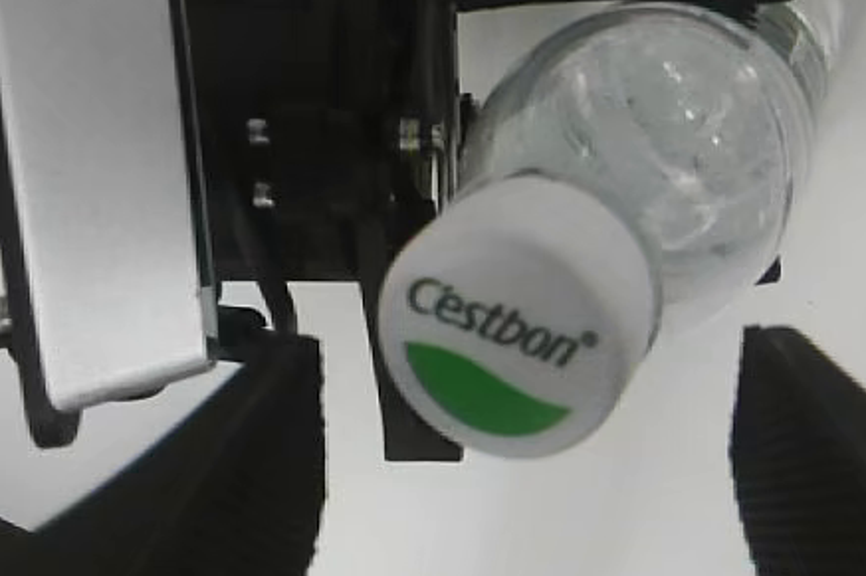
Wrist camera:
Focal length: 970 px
From the fingertips, how would one move along the gripper's axes to arrive at the cap at (518,327)? (in mm) Count right and up and forward as positive.
-1, 10, 3

